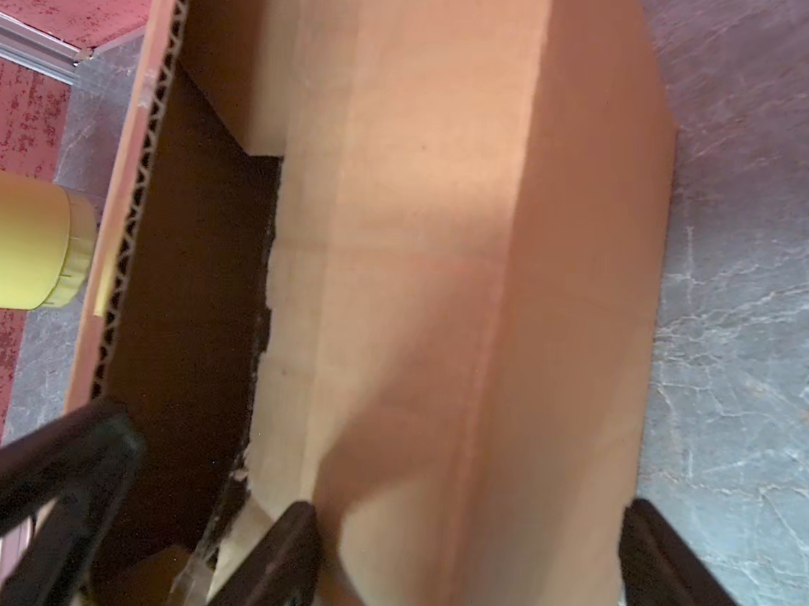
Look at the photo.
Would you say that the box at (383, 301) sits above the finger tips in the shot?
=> Yes.
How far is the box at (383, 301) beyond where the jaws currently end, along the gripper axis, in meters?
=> 0.017 m.
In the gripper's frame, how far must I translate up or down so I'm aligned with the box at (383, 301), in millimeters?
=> Up 39 mm.
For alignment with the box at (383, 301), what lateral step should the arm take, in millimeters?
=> Left 14 mm.
